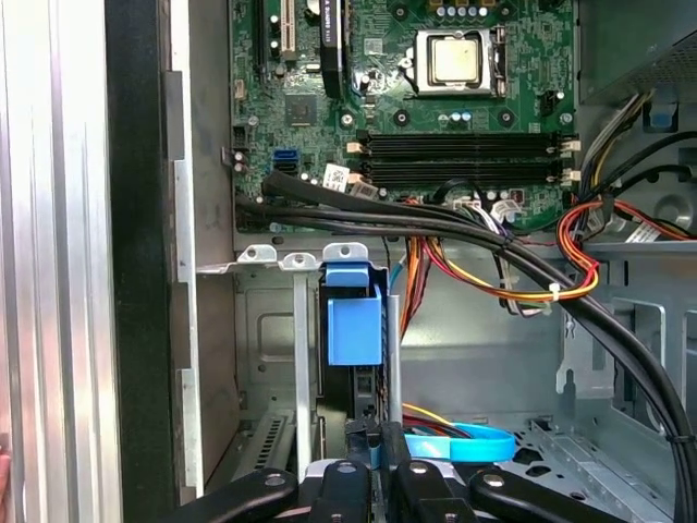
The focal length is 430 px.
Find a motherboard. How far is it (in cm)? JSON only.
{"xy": [366, 98], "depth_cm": 30.4}
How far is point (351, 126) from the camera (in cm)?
30.5
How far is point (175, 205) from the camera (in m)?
0.156
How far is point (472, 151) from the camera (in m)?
0.303
